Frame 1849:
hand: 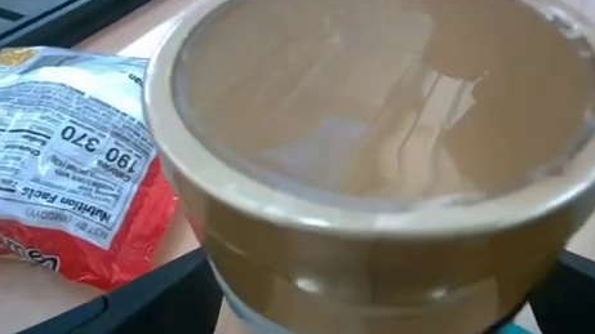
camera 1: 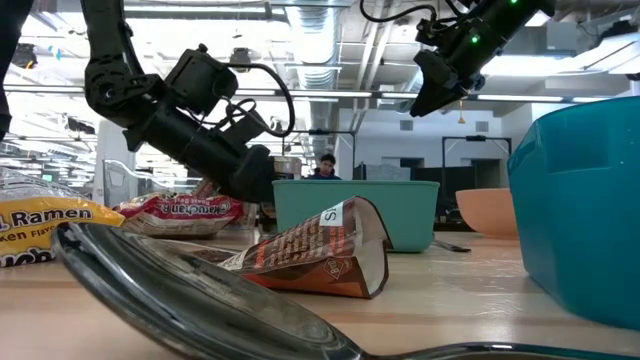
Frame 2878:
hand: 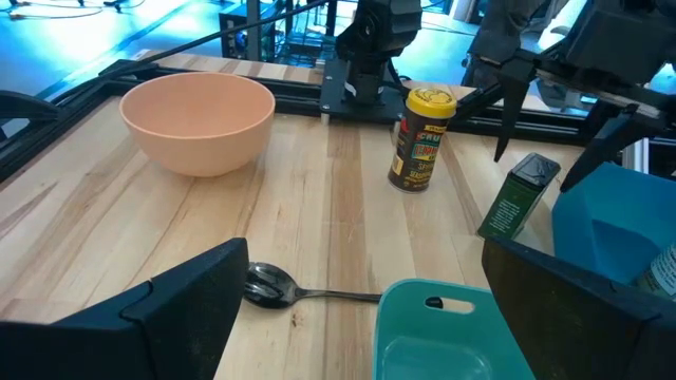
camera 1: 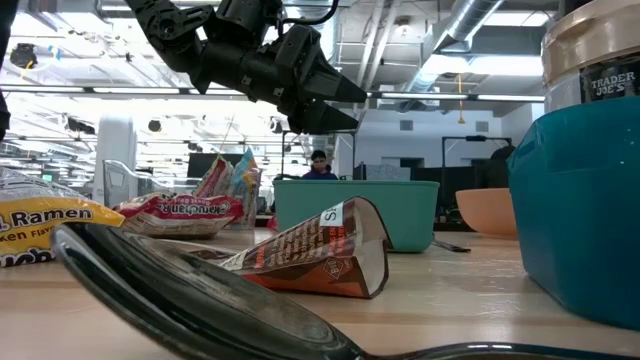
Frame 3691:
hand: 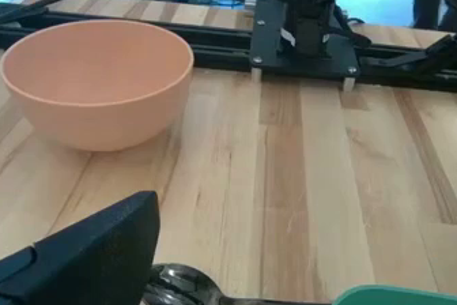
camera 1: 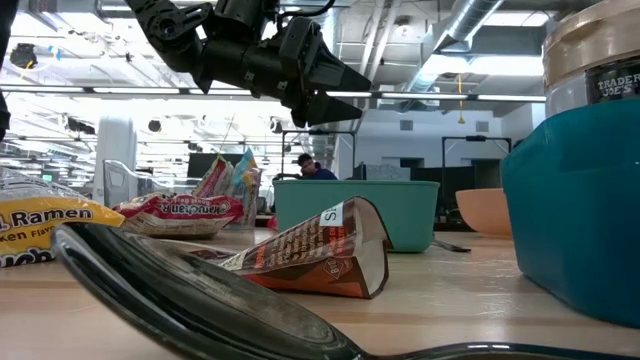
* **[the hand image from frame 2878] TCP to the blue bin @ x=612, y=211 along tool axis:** 25.8 cm
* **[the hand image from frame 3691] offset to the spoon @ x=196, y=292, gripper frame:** left 5.9 cm; down 12.4 cm; forward 12.0 cm
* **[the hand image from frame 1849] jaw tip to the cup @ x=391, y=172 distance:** 2.4 cm
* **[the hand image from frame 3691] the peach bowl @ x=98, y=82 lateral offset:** left 18.2 cm
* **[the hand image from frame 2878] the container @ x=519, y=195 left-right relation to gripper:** right
